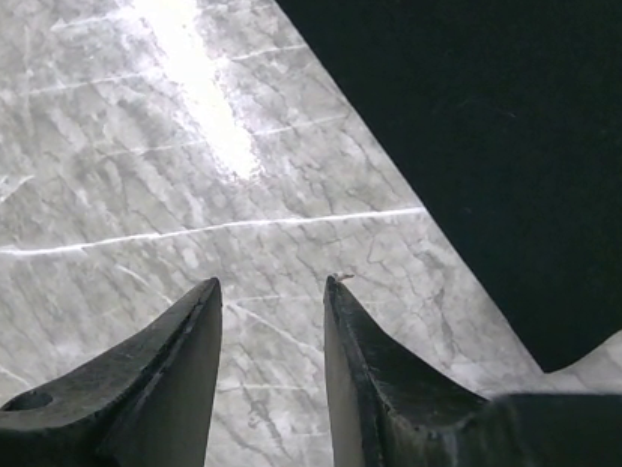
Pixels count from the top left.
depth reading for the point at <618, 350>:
9.1 inches
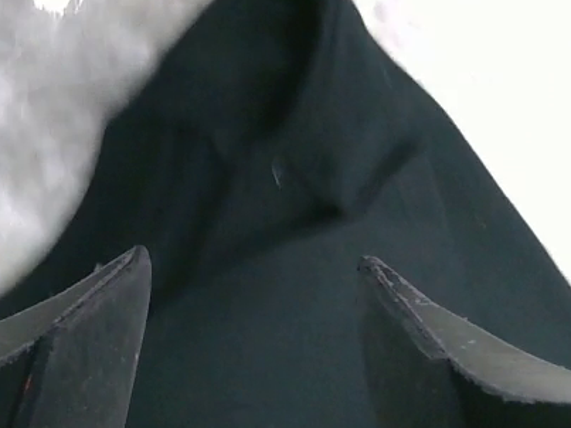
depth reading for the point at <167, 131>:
8.3 inches
